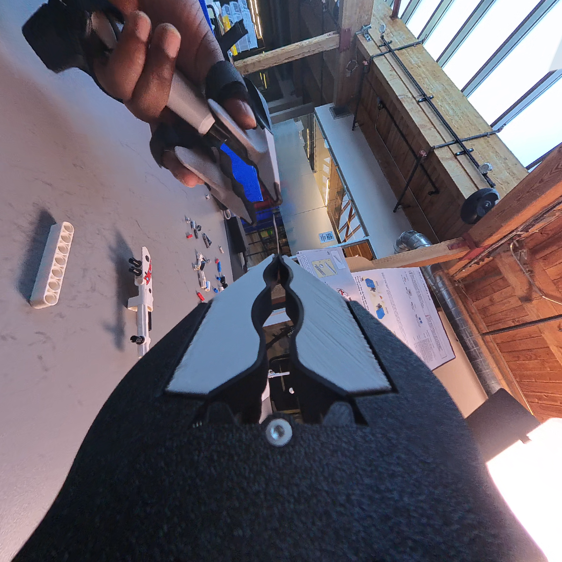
Question: how far away is the thin black rod seen at <278, 236> from the camera in this shot
In feet, please. Roughly is fine.
Answer: roughly 16 ft

Question: Roughly how far is the white holed beam seen at <53, 264> from the thin black rod seen at <278, 236> in the actual scene, in feet? Roughly is fine.
Answer: roughly 16 ft

Question: Is the white holed beam seen at <53, 264> set back farther from the camera than the point at <433, 521>? Return a boolean.
Answer: true

Question: Guess how far the point at <541, 380> is from the lens. In feet, please. Roughly is fine.
Answer: roughly 10 ft

